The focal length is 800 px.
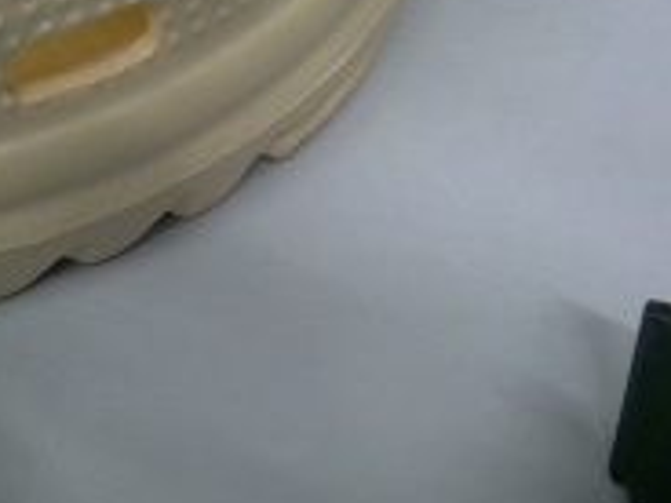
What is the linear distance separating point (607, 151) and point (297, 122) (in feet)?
0.16

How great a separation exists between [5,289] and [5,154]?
27 mm

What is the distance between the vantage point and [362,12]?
0.12 meters

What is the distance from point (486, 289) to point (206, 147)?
46 millimetres

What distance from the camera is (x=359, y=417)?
0.11 m

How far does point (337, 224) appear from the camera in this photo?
0.401ft

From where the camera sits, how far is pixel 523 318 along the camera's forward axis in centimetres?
12.1

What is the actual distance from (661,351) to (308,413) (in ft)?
0.14

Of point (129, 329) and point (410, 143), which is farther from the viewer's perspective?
point (410, 143)

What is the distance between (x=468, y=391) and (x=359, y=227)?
1.11 inches

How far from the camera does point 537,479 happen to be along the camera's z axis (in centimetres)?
11.0

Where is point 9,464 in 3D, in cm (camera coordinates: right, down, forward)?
(-4.3, 2.8, 9.8)

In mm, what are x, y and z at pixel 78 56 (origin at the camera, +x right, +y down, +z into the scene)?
(-29, -23, 88)

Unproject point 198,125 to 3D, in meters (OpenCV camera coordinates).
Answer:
(-0.018, -0.016, 0.101)

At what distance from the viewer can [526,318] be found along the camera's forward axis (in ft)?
0.40

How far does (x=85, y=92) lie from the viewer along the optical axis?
0.09 meters

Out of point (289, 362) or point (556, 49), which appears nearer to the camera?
point (289, 362)

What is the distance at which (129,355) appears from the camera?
108mm

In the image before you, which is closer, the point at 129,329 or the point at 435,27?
the point at 129,329

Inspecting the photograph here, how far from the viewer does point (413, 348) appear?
0.12 metres

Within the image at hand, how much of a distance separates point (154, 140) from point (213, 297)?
2.7cm
